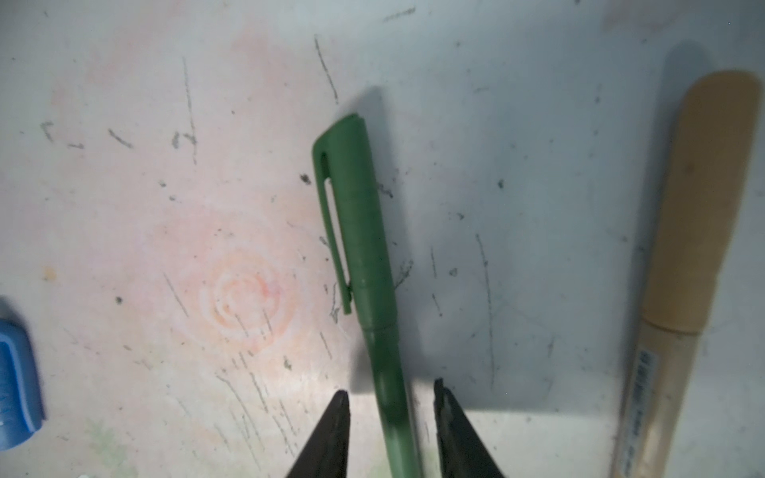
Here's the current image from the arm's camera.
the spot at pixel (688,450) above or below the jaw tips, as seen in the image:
Below
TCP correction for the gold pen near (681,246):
Right: 7.5 cm, up: 5.8 cm
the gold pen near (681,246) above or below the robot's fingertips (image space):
Above
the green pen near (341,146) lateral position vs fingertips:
Left: 1.3 cm
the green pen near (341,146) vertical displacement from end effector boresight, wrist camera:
Up: 7.8 cm
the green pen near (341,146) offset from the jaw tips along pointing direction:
2.1 cm
